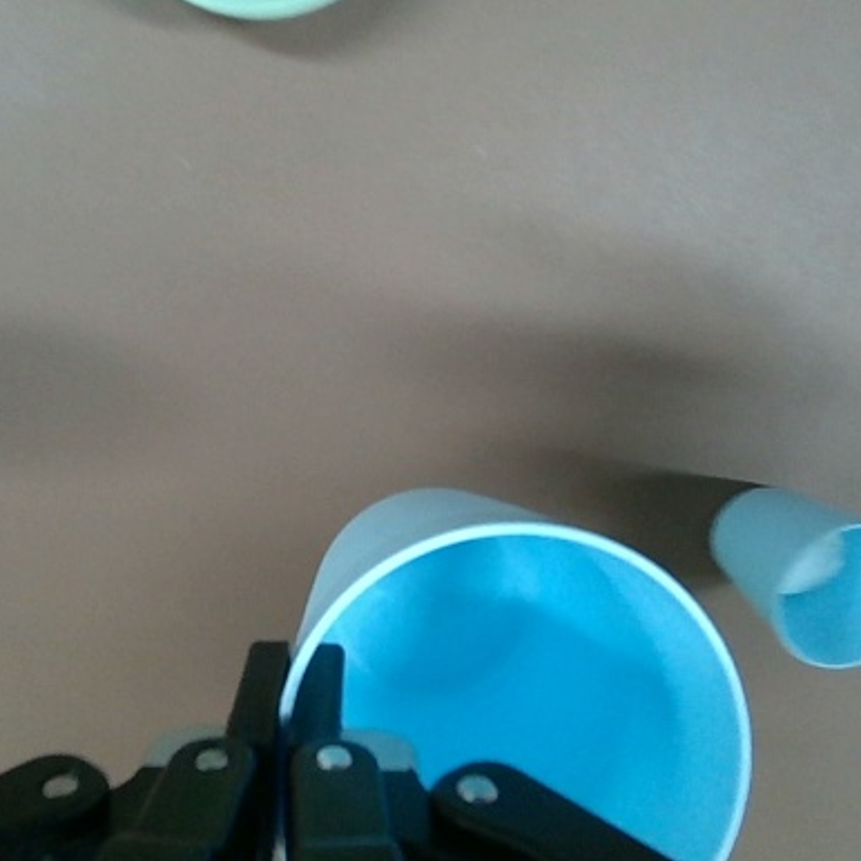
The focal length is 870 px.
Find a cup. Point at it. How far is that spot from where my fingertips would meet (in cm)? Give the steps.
Where the fingertips would meet: pixel (294, 724), depth ≈ 16.4 cm
Cup: pixel (835, 578), depth ≈ 44.4 cm
Ahead = object depth − fingertip depth = 44.4 − 16.4 = 28.0 cm
Right of the fingertips ≈ 26.2 cm
Down from the fingertips ≈ 3.2 cm
Straight-line distance = √(ahead² + right² + down²) = √(28.0² + 26.2² + 3.2²) = 38.5 cm
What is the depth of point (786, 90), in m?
0.433
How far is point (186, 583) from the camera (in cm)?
46.7
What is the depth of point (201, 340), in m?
0.436
